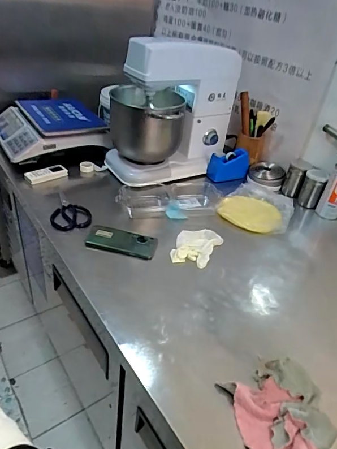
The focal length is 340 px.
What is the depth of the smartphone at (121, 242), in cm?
84.5
